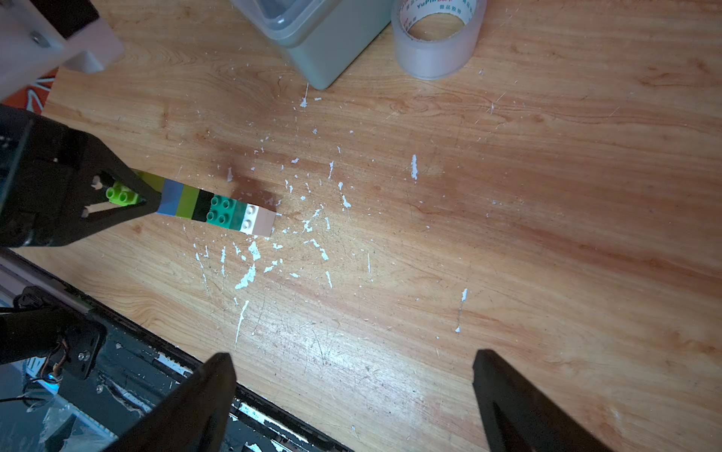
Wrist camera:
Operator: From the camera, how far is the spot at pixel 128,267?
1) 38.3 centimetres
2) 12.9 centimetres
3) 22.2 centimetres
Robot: 1
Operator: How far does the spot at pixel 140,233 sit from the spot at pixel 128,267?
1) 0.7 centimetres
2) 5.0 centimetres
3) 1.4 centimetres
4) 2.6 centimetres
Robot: 2
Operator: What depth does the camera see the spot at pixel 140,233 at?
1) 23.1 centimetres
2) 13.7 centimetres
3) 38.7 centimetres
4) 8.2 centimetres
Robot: 3
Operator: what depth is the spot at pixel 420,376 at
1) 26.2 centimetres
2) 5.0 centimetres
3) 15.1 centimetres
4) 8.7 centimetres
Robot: 1
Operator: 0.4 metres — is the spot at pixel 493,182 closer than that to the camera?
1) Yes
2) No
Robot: 1
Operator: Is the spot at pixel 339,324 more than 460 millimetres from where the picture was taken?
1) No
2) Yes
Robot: 1
